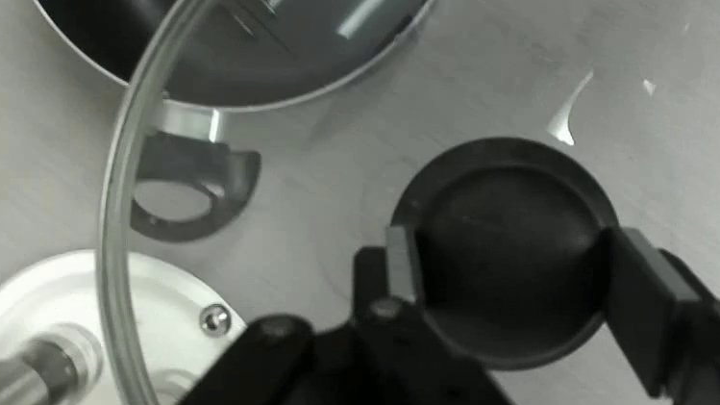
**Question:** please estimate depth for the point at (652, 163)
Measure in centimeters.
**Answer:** 44.6 centimeters

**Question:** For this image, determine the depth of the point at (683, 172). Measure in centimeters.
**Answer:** 44.6 centimeters

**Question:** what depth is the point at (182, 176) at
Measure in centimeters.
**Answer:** 24.0 centimeters

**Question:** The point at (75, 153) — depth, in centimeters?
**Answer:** 49.8 centimeters

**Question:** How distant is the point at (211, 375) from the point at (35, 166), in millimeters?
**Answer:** 448 millimeters

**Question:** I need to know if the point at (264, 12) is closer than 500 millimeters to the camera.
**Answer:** Yes

